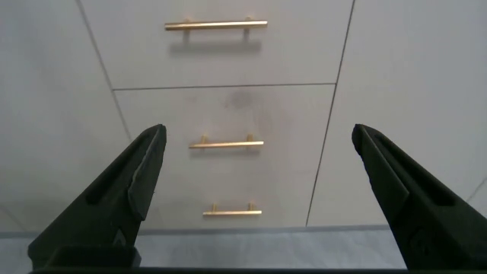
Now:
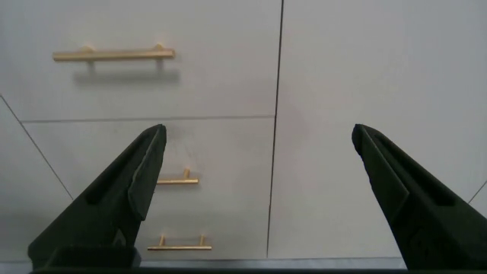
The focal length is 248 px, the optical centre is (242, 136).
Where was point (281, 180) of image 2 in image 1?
[330, 144]
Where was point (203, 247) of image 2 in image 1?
[251, 214]
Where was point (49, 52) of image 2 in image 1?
[156, 24]
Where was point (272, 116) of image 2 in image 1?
[333, 83]
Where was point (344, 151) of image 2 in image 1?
[387, 114]
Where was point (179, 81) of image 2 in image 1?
[259, 50]
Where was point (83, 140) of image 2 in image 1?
[165, 107]
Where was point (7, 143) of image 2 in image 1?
[97, 112]
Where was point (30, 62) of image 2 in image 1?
[139, 33]
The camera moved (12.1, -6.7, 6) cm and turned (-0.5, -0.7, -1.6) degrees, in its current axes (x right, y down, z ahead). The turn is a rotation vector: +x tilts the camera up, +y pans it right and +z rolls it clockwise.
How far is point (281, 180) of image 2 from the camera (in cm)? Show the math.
In image 1: (330, 144)
Lens distortion: small
With the camera's turn undone = (330, 144) rotated by (0.5, 0.7, 1.6) degrees = (333, 144)
Shift in x = 333 - 281 = 52 px
Pixels from centre = 333 - 242 = 91 px
Depth = (focal length × move right - pixels from centre × move ahead) / shift = (248 × 12.1 - 91 × 6) / 52 = (3000.8 - 546) / 52 = 2454.8 / 52 = 47.2 cm
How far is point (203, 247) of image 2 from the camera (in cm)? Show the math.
In image 1: (251, 214)
Lens distortion: small
With the camera's turn undone = (251, 214) rotated by (0.5, 0.7, 1.6) degrees = (252, 212)
Shift in x = 252 - 203 = 49 px
Pixels from centre = 252 - 242 = 10 px
Depth = (focal length × move right - pixels from centre × move ahead) / shift = (248 × 12.1 - 10 × 6) / 49 = (3000.8 - 60) / 49 = 2940.8 / 49 = 60.0 cm
